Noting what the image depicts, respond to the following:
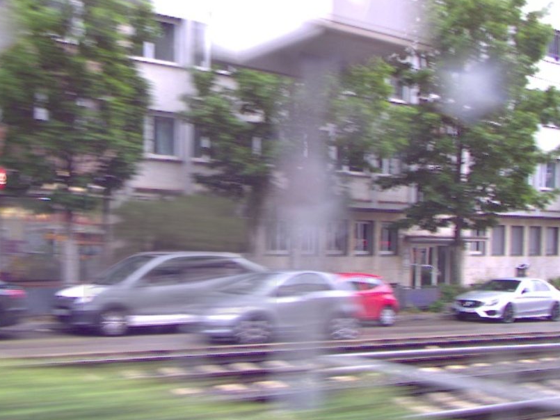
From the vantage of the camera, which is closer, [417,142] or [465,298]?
[465,298]

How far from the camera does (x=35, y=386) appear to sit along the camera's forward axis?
7302mm

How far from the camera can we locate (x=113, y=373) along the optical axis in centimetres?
785

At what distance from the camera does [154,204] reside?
23.2m

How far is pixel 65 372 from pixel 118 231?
45.8 ft

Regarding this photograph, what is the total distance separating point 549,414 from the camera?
7729mm

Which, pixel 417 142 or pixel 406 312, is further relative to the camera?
pixel 417 142

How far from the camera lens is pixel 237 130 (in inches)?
794

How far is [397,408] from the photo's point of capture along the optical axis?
25.8ft

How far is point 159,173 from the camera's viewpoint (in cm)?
2291

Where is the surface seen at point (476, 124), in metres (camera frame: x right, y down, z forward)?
(5.96, -2.48, 22.73)

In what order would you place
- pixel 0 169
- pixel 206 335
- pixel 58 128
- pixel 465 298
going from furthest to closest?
1. pixel 465 298
2. pixel 0 169
3. pixel 58 128
4. pixel 206 335

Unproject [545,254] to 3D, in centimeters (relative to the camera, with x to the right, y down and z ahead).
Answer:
(1352, 231, 3790)

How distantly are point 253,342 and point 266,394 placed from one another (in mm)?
4552

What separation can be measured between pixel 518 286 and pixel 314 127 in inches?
853

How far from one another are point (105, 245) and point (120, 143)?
261 inches

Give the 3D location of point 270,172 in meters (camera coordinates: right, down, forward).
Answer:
(-0.37, -1.19, 23.21)

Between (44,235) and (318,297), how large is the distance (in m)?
23.8

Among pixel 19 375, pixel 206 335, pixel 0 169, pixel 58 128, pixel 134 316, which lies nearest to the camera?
pixel 19 375

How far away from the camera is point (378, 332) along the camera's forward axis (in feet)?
52.8

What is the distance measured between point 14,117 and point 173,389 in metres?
12.2

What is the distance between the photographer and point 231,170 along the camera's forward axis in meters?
19.9

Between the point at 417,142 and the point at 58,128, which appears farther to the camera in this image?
the point at 417,142
